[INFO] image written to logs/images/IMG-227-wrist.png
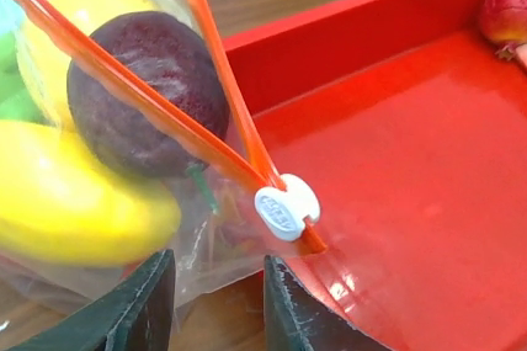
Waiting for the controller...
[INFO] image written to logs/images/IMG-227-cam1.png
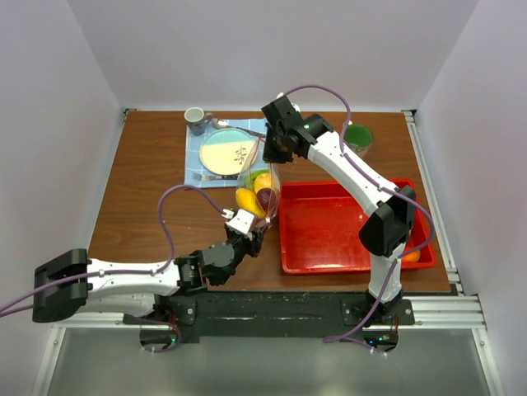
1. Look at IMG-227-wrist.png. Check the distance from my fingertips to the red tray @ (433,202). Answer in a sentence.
The Euclidean distance from the gripper fingertips to the red tray @ (433,202) is 26.6 cm.
